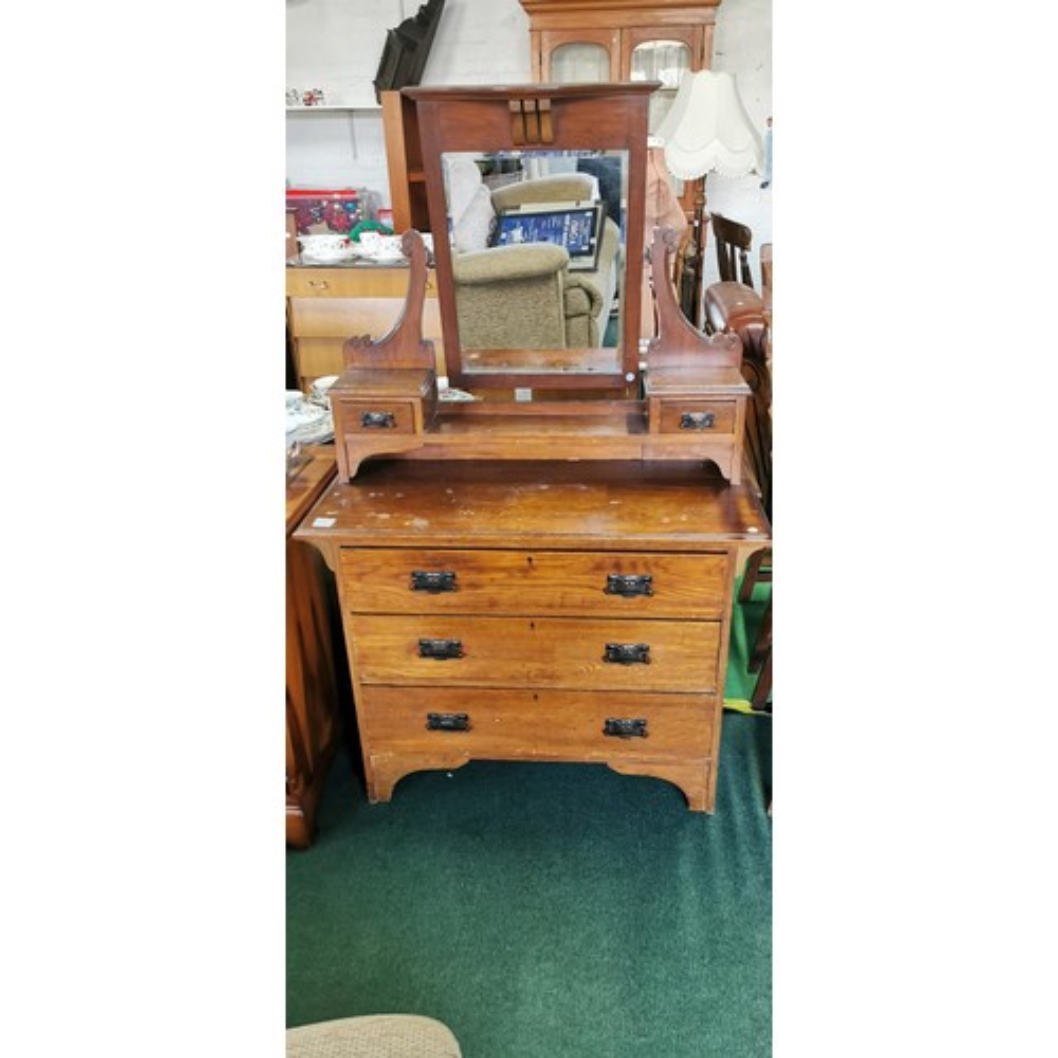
How long is the oak dressing table located at x=538, y=496 from one end to the other, in m? A rough figure will do. Leave out the unit.
1.6

How long is the mirror frame located at x=538, y=132 from one end to the other, in m? A rough figure will do. Leave out the unit.
0.7

How long is the drawer front located at x=534, y=582 from one end to the other, in m? A rough figure will do. Leave out the unit.
0.9

Quick check: the rectangular mirror glass located at x=538, y=257 wider than 0.2 m?
Yes

I'd like to know the width of the mirror frame located at x=538, y=132. Measure in m. A rough figure will do. Leave out the unit.
0.5

I'd like to know the width of the oak dressing table located at x=538, y=496. Measure in m. A rough figure will do. Leave out the unit.
1.1

Give the 3D distance separating the oak dressing table located at x=538, y=496 and the mirror frame located at x=538, y=132. Measure in m. A rough figure will do. Leave out the unit.
0.8

